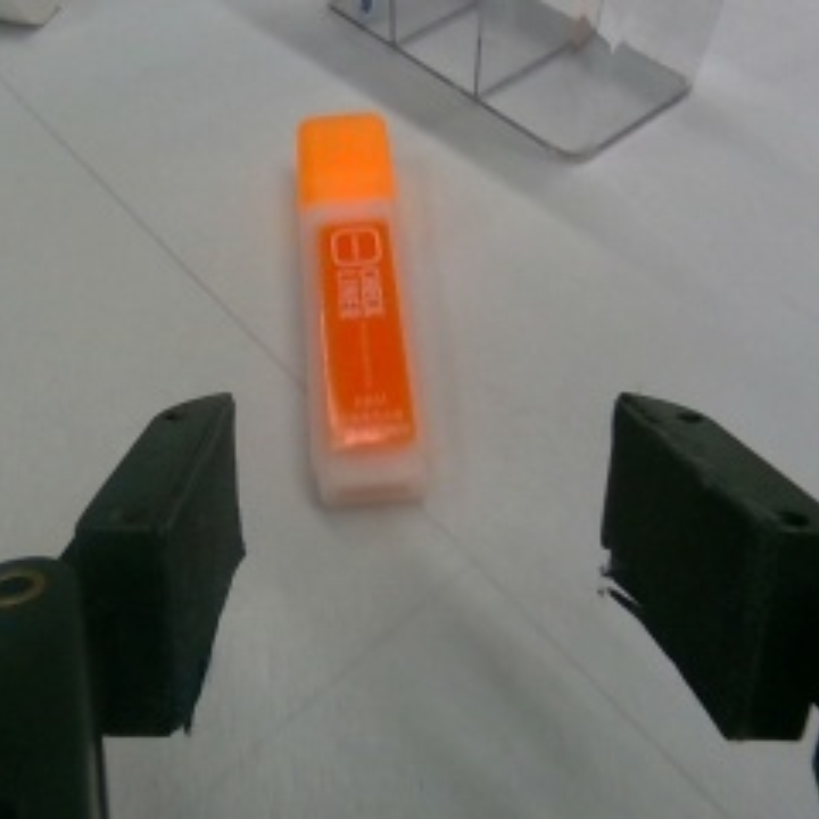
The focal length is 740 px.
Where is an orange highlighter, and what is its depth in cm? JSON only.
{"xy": [366, 435], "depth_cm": 15.9}
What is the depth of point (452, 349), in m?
0.188
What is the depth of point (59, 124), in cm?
25.0
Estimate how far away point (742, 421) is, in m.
0.172
